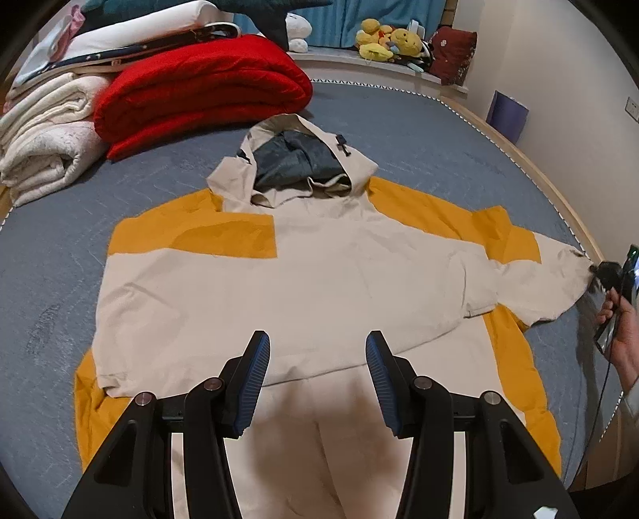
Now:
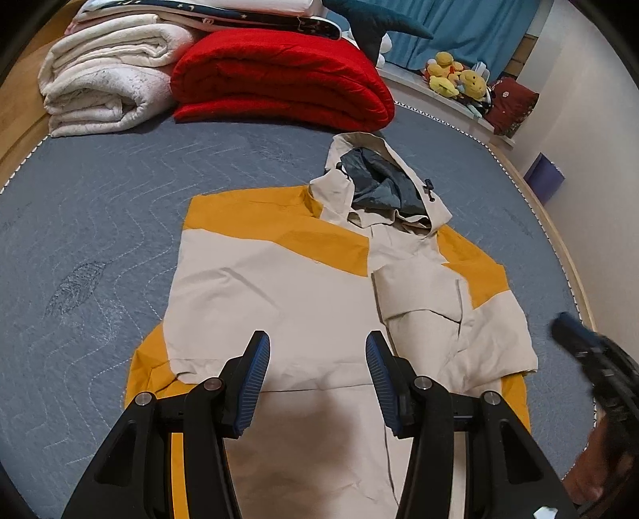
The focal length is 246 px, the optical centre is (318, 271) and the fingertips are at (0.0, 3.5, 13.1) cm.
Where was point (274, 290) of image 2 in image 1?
[171, 294]
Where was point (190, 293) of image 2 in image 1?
[105, 313]
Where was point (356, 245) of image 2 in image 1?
[256, 227]
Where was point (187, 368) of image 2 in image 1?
[111, 383]
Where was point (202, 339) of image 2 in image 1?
[118, 354]
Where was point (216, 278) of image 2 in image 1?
[123, 295]
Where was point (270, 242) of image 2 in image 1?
[165, 248]
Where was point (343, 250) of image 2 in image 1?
[241, 236]
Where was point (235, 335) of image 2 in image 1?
[142, 345]
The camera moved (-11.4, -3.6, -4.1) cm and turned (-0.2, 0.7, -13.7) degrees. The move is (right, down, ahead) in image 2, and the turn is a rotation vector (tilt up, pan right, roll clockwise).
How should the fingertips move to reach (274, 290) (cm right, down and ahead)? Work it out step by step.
Same point in image 1: (171, 294)
Lens distortion: too large to triangulate
Depth by eye ≈ 28.0 cm
Right of the camera = (x − centre x) × depth ÷ focal length = (274 − 318) × 28.0 ÷ 246 = -5.0 cm
Down from the camera = (y − centre y) × depth ÷ focal length = (290 − 271) × 28.0 ÷ 246 = 2.2 cm
Offset = (right, down, depth) − fingertips = (-5.0, 2.2, 28.0) − (0.0, 3.5, 13.1) = (-5.0, -1.3, 14.9) cm
Between the fingers? no
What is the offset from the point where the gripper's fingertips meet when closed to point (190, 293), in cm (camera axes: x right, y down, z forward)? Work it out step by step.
Same point in image 1: (105, 313)
Lens distortion: too large to triangulate
Depth by eye ≈ 24.7 cm
Right of the camera ≈ -14.2 cm
Down from the camera ≈ 2.4 cm
Offset = (right, down, depth) − fingertips = (-14.2, 2.4, 24.7) − (0.0, 3.5, 13.1) = (-14.2, -1.1, 11.6) cm
Between the fingers? no
